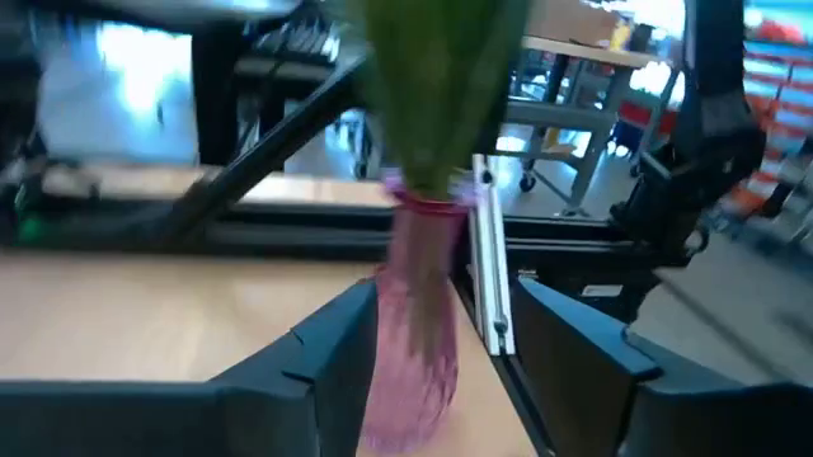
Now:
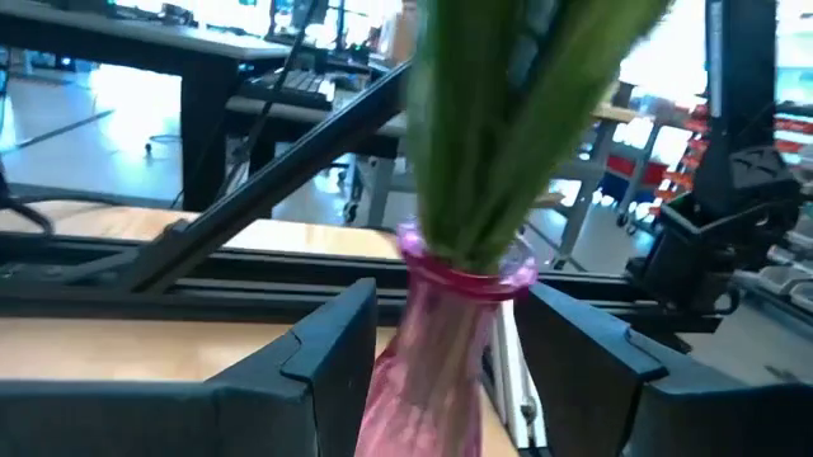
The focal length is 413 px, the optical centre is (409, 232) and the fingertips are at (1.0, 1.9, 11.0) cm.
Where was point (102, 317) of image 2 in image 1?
[147, 258]
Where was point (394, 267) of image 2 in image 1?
[391, 212]
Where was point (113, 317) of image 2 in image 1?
[157, 258]
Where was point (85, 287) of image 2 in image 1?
[132, 233]
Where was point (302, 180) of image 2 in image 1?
[309, 137]
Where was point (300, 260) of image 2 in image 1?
[311, 211]
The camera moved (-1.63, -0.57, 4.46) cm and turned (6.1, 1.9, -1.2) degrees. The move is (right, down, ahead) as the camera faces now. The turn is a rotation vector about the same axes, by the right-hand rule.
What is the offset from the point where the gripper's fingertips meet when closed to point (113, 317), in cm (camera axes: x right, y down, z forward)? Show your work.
Match in image 1: (157, 258)
Lens distortion: small
Without the rotation = (157, 258) rotated by (-6.1, -1.9, 1.2) degrees = (134, 298)
Shift in x = 134 - 113 = 21 px
Pixels from centre = 134 - 409 = -275 px
Depth = (focal length * move right - pixels from centre * move ahead) / shift = (413 * (-1.63) - (-275) * 4.46) / 21 = (-673.19 - (-1226.5)) / 21 = 553.31 / 21 = 26.3 cm
Right of the camera: about -19.2 cm
Down from the camera: about 5.6 cm
Offset = (right, down, depth) - fingertips = (-19.2, 5.6, 26.3) - (1.0, 1.9, 11.0) = (-20.2, 3.7, 15.3) cm
Between the fingers? no
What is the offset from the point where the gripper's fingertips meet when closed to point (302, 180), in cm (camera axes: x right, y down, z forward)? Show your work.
Match in image 1: (309, 137)
Lens distortion: small
Without the rotation = (309, 137) rotated by (-6.1, -1.9, 1.2) degrees = (298, 180)
Shift in x = 298 - 302 = -4 px, too small to triangulate
Depth: about 25.3 cm
Right of the camera = (x - centre x) * depth / focal length = (302 - 409) * 25.3 / 413 = -6.6 cm
Down from the camera = (y - centre y) * depth / focal length = (180 - 232) * 25.3 / 413 = -3.2 cm
Offset = (right, down, depth) - fingertips = (-6.6, -3.2, 25.3) - (1.0, 1.9, 11.0) = (-7.6, -5.1, 14.3) cm
Between the fingers? no
